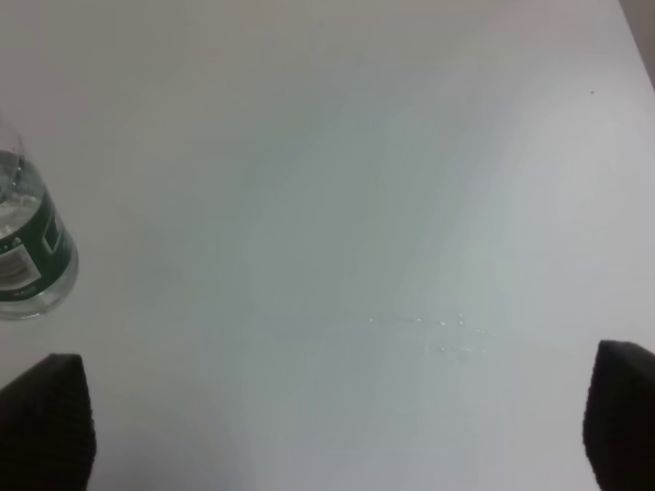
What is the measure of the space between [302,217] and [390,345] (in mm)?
102

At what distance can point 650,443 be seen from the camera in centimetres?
10.3

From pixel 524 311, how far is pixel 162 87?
0.293m

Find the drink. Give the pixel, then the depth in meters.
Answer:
[18,254], 0.324 meters

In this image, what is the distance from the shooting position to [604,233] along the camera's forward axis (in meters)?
0.421

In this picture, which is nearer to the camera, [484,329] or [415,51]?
[484,329]

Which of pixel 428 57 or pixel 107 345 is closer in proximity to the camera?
pixel 107 345

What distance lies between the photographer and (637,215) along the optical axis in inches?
16.95

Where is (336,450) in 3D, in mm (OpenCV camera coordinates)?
(4, 102, 334)

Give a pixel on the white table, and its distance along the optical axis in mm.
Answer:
[337, 143], 459 mm

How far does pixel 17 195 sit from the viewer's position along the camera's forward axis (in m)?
0.309

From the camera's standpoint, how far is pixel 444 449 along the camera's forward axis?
13.23 inches

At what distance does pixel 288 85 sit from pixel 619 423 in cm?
41.3

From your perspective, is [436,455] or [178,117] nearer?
[436,455]

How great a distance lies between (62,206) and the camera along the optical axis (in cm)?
41.8

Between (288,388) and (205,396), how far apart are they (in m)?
0.043

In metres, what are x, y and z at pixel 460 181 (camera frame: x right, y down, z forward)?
(0.088, -0.043, 0.443)

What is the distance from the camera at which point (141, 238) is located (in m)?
0.406

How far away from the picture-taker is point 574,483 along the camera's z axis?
0.328 m
